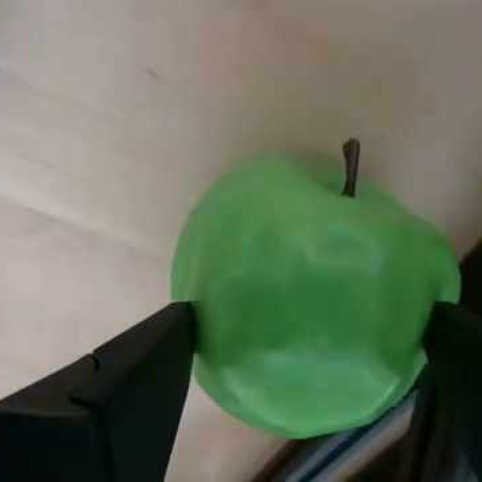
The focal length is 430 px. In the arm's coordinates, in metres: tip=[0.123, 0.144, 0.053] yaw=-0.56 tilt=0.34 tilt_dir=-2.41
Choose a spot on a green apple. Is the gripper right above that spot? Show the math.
Green apple: pixel (312, 315)
Spot straight below the gripper: (308, 315)
Offset right in the picture ≈ 0.000 m
Offset up in the picture ≈ 0.017 m
Picture right, in the arm's axes = (cos(yaw), sin(yaw)) = (cos(-0.56), sin(-0.56)) = (0.847, -0.531)
Picture up, in the arm's axes = (-sin(yaw), cos(yaw)) = (0.531, 0.847)
Move = offset right × picture right + offset up × picture up = 0.000 × (0.847, -0.531) + 0.017 × (0.531, 0.847) = (0.009, 0.014) m
Goal = tip + move = (0.123, 0.144) + (0.009, 0.014) = (0.132, 0.158) m
Length of the move = √(0.009² + 0.014²) = 0.017 m
Lined up (within 0.02 m)? 0.017 < 0.02, so yes
